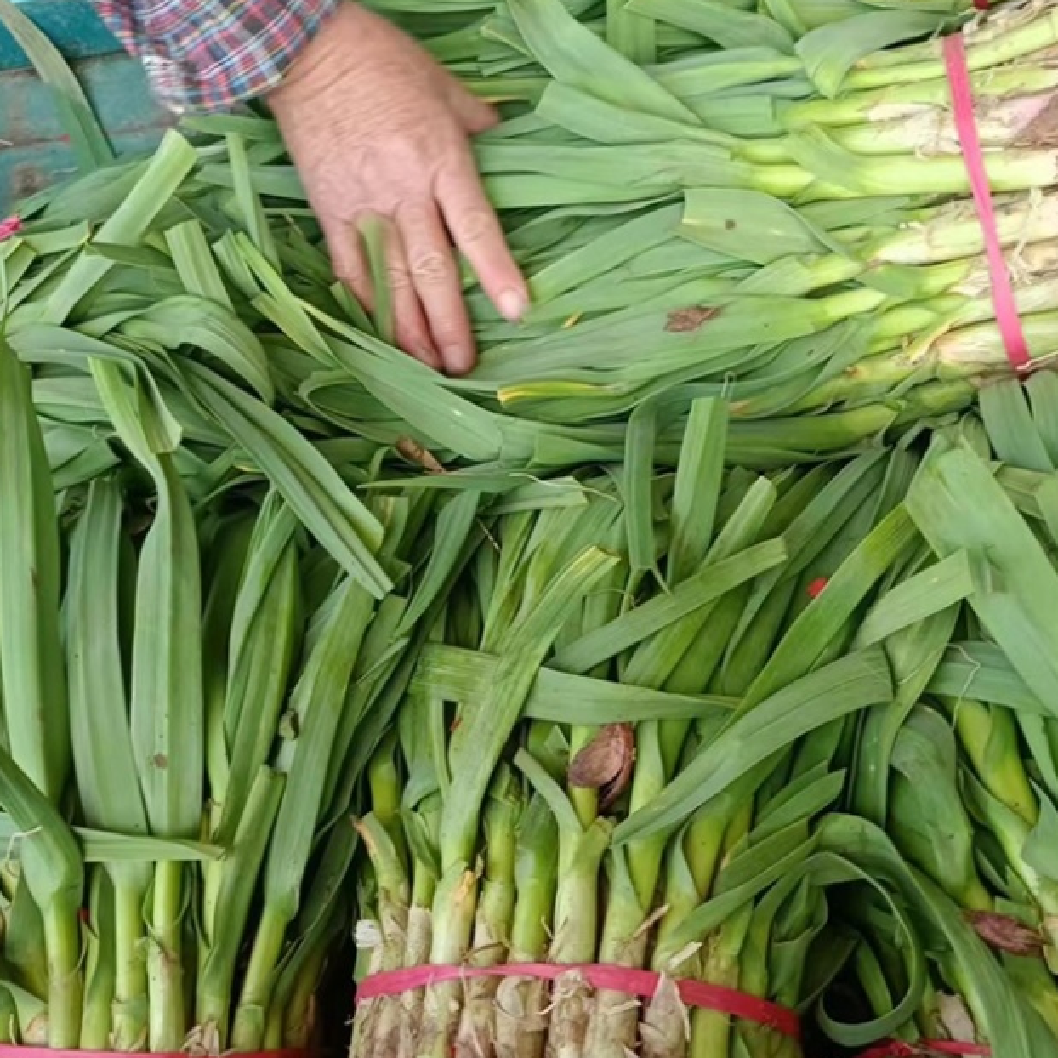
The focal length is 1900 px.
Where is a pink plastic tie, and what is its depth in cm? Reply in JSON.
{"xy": [592, 977], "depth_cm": 79.9}
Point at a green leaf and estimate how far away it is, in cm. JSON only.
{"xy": [29, 582], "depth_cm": 83.2}
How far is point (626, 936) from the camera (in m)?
0.807
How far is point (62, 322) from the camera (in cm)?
92.2
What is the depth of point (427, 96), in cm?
92.2
